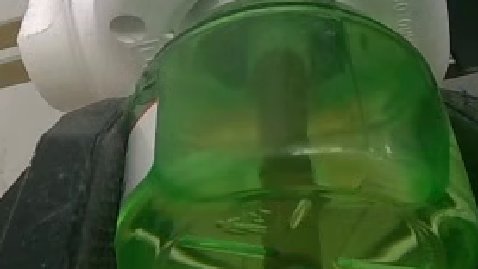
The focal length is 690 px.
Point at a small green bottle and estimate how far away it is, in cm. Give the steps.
Location: (299, 211)
Endpoints: (126, 174), (465, 174)
Size in the image = 465 - 126 = 339 px
Real size ≈ 3.5 cm
Distance from the camera = focal length · real size / size in the image = 690 · 3.5 / 339 = 7.1 cm
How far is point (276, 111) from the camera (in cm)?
7.1
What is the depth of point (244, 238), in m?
0.070
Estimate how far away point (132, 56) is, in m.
0.097
